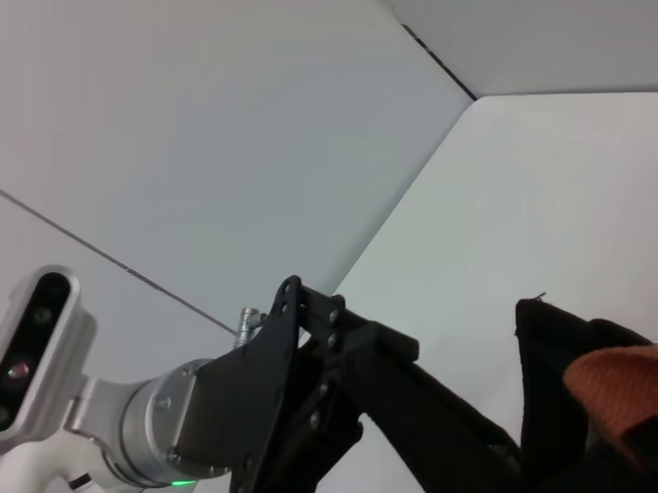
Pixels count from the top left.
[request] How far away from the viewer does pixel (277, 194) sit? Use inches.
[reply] 28.6
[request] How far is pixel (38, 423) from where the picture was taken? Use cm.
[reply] 23.1
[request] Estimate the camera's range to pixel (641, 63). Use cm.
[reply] 51.9
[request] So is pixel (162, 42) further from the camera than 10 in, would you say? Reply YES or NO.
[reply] YES
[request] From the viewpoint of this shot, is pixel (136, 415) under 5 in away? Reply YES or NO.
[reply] NO
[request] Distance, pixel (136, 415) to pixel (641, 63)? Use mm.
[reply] 481
